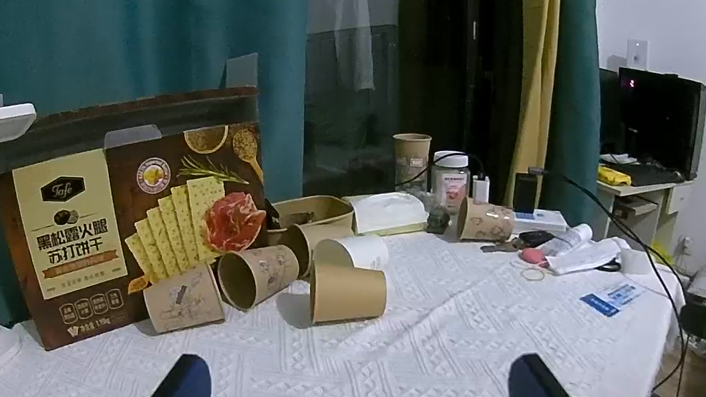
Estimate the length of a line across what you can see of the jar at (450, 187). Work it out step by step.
True size ~ 11.8 cm
Edges: (450, 150), (450, 214)
Apparent size = 214 - 150 = 64 px
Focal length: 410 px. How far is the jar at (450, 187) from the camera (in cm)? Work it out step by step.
Depth = focal length * true size / apparent size = 410 * 11.8 / 64 = 75.6 cm
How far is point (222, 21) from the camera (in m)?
0.49
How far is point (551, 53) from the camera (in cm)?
97.2
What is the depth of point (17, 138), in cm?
29.4
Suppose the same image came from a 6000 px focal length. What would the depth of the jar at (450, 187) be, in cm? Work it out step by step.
Depth = focal length * true size / apparent size = 6000 * 11.8 / 64 = 1106.2 cm
